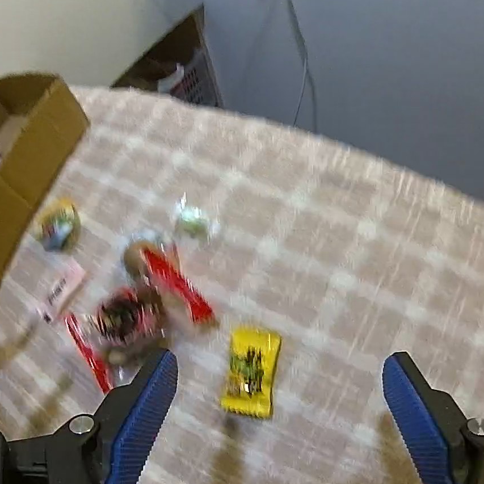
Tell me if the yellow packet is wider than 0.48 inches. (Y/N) Y
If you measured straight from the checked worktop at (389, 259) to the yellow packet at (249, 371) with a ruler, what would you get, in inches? about 4.2 inches
